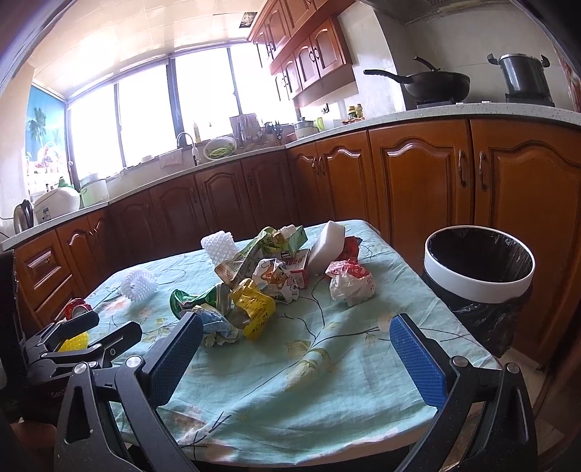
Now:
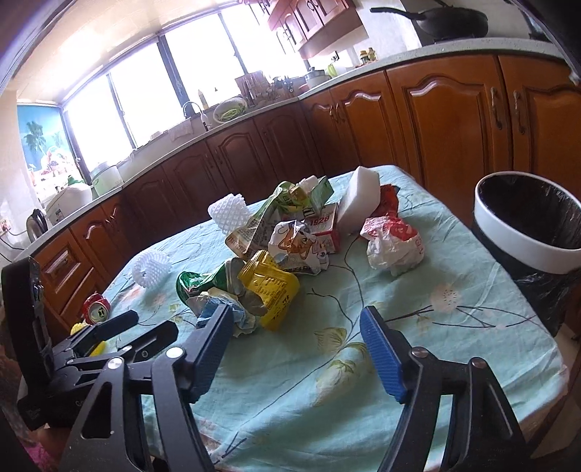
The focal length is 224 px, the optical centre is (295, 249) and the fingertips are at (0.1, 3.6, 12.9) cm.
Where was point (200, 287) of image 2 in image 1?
[194, 302]
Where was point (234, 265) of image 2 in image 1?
[222, 288]
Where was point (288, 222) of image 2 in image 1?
[269, 259]
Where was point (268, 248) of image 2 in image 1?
[253, 278]
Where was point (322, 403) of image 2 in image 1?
[292, 389]
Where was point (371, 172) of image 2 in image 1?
[339, 226]
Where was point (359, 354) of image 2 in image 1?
[320, 356]
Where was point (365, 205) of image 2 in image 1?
[331, 252]
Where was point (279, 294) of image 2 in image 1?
[261, 310]
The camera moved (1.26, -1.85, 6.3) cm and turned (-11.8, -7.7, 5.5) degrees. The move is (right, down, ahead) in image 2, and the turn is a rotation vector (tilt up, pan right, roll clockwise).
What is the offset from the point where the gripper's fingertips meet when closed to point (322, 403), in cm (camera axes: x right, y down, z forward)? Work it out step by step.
In image 1: (292, 389)
Lens distortion: large, but it has little effect on this depth
Without the rotation = (292, 389) rotated by (11.8, 7.7, -5.5) degrees = (331, 331)
Parallax in y = 331 - 403 = -72 px
Pixels from centre = 331 - 249 = 82 px
Depth = (focal length * move down - pixels from centre * move ahead) / parallax = (224 * (-1.85) - 82 * 6.3) / (-72) = (-414.4 - 516.6) / (-72) = -931 / (-72) = 12.9 cm
Right of the camera ~ 1.9 cm
Down from the camera ~ 10.8 cm
From the fingertips = (right, down, depth) - fingertips = (1.9, 10.8, 12.9) - (0.1, 3.6, 12.9) = (1.8, 7.2, 0.0) cm
Would the fingertips close on that exact spot? no
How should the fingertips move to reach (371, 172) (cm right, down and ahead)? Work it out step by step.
In image 1: (339, 226)
Lens distortion: small
Without the rotation = (339, 226) rotated by (11.8, 7.7, -5.5) degrees = (369, 170)
Parallax in x = 369 - 371 = -2 px, too small to triangulate
Depth ~ 23.6 cm
Right of the camera ~ 8.8 cm
Down from the camera ~ -8.8 cm
From the fingertips = (right, down, depth) - fingertips = (8.8, -8.8, 23.6) - (0.1, 3.6, 12.9) = (8.7, -12.4, 10.7) cm
Would the fingertips close on that exact spot? no
